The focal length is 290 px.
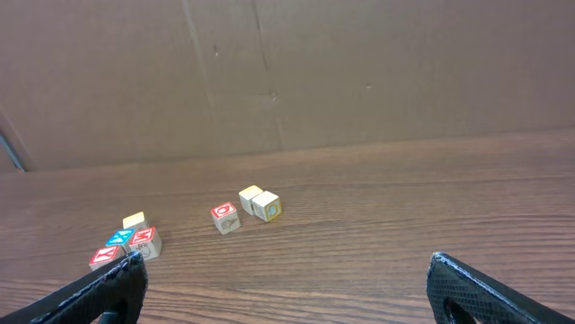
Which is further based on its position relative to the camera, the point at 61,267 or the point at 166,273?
the point at 61,267

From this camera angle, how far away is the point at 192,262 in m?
0.380

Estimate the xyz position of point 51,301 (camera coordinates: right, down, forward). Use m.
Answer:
(-0.050, 0.030, 0.061)

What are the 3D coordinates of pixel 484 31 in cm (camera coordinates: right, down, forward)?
(33.7, -21.9, 48.7)

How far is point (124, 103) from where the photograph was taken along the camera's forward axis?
27.50 inches

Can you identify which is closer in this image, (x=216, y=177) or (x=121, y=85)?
(x=216, y=177)

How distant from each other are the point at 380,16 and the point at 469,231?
14.99 inches

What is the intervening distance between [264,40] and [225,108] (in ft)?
0.555

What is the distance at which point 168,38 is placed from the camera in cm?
60.4

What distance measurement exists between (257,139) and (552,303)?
53.5 centimetres

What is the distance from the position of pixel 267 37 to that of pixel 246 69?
7.7 cm

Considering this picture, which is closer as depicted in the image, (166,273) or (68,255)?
(166,273)

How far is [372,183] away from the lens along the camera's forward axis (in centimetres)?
47.3

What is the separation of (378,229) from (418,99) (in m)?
0.305

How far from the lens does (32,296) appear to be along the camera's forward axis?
374mm

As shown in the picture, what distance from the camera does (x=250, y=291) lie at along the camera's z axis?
32.1 centimetres

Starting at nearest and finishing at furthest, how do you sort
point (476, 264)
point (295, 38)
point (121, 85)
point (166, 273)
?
point (476, 264)
point (166, 273)
point (295, 38)
point (121, 85)

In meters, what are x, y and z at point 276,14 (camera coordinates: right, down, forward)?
(-0.016, -0.273, 0.544)

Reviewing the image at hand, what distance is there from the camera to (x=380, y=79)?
1.824 ft

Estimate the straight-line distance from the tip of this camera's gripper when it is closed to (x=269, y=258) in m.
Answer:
0.281

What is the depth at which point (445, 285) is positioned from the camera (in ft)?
0.279

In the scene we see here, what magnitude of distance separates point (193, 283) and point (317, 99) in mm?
409

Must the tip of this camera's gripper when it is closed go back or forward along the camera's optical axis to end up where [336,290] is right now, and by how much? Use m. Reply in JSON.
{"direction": "forward", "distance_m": 0.208}

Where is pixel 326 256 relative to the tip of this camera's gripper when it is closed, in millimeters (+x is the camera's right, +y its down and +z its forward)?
(50, 79, 253)

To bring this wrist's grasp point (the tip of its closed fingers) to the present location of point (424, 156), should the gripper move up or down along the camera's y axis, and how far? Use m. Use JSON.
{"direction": "up", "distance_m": 0.043}

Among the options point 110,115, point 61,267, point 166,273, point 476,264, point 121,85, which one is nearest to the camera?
point 476,264

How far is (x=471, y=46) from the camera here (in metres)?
0.501
